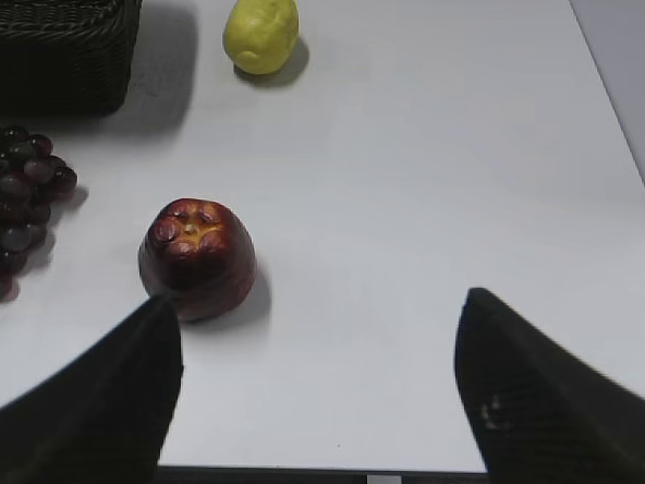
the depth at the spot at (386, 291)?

Approximately 0.380 m

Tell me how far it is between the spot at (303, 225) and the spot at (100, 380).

Approximately 0.326 m

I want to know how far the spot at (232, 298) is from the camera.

Approximately 0.335 m

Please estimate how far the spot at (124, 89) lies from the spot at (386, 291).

Approximately 0.288 m

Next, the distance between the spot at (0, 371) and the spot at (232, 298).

Approximately 0.150 m

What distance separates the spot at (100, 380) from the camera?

Approximately 0.085 m

